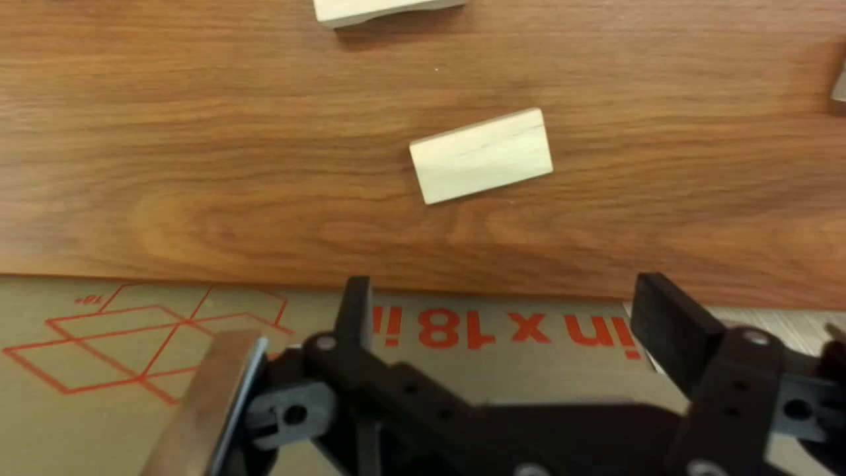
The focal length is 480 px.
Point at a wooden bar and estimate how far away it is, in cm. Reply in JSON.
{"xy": [482, 156], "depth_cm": 23.0}
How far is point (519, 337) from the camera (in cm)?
23.6
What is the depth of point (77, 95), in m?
0.245
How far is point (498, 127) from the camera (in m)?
0.225
